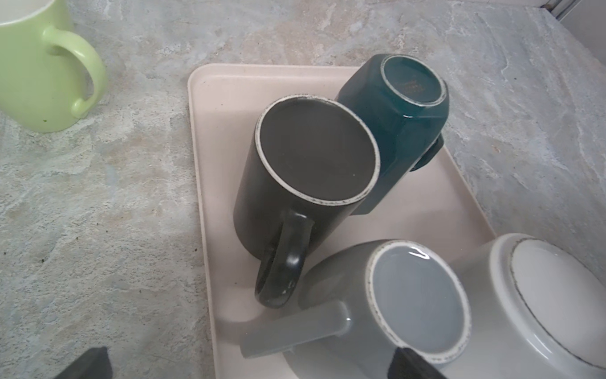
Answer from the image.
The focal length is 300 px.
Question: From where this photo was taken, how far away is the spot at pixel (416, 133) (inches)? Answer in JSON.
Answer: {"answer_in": 8.2}

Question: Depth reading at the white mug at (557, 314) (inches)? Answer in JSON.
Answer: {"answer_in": 7.6}

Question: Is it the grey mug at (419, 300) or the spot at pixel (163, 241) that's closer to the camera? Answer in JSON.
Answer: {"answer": "grey mug at (419, 300)"}

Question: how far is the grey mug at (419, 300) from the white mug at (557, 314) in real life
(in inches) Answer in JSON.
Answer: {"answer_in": 3.8}

